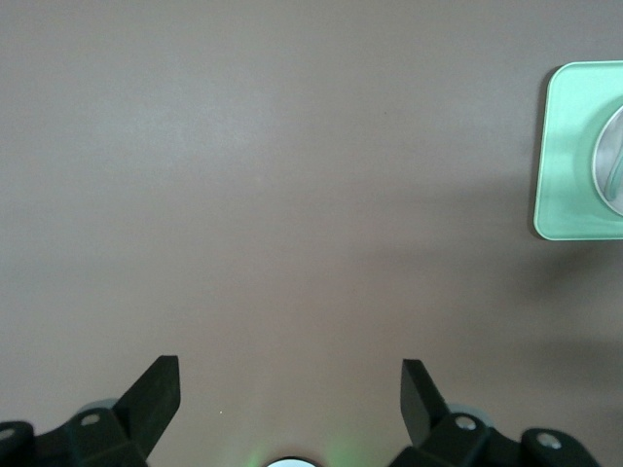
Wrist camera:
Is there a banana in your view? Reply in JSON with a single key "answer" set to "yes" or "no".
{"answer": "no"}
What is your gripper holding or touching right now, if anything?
Nothing visible
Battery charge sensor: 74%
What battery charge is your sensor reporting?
74%
Give me the range from the camera to the tray at <559, 146>.
about 57.7 cm
So how far away from us is the spot at <536, 361> in this picture?
about 65.3 cm
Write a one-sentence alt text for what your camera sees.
Two black gripper fingers reach over a plain greyish surface, with a mint-green object partly in view at the right.
